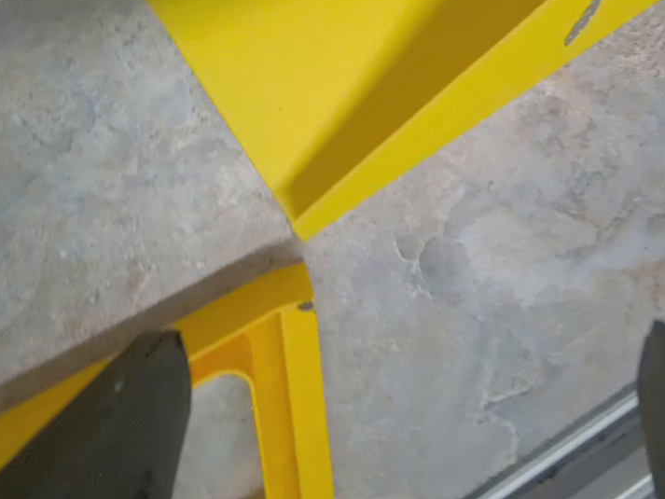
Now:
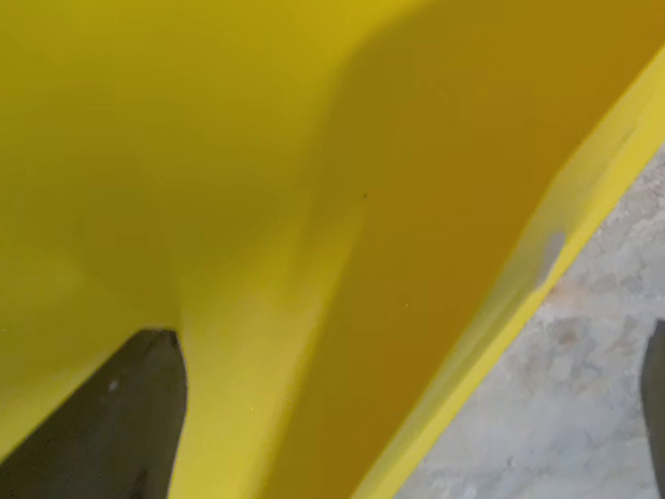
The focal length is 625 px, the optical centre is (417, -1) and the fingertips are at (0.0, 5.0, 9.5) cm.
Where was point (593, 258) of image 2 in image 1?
[587, 64]
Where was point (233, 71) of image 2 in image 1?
out of view
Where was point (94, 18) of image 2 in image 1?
out of view
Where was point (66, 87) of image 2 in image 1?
out of view
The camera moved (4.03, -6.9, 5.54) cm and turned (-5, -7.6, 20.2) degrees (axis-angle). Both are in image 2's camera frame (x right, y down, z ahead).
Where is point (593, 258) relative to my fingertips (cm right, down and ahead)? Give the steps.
Same point in image 1: (587, 64)
Lens distortion: small
Without the rotation = (587, 64) rotated by (5, 7.6, -20.2) degrees = (681, -68)
Shift in y = -68 - 258 = -326 px
Pixels from centre = -68 - (-1) = -67 px
Depth = (focal length * move down - pixels from centre * move ahead) / shift = (625 * (-6.9) - (-67) * 5.54) / (-326) = (-4312.5 - (-371.18)) / (-326) = -3941.32 / (-326) = 12.1 cm
Right of the camera ~ 3.4 cm
Down from the camera ~ 4.7 cm
From the fingertips = (right, down, depth) - fingertips = (3.4, 4.7, 12.1) - (0.0, 5.0, 9.5) = (3.4, -0.3, 2.6) cm
Between the fingers? no
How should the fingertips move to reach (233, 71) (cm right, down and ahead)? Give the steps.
Same point in image 1: out of view, so can't triangulate
Depth by eye ~ 9.5 cm
Right of the camera = (x - centre x) * depth / focal length = (233 - 417) * 9.5 / 625 = -2.8 cm
Down from the camera = (y - centre y) * depth / focal length = (71 - (-1)) * 9.5 / 625 = 1.1 cm
From the fingertips = (right, down, depth) - fingertips = (-2.8, 1.1, 9.5) - (0.0, 5.0, 9.5) = (-2.8, -3.9, 0.0) cm
Between the fingers? no
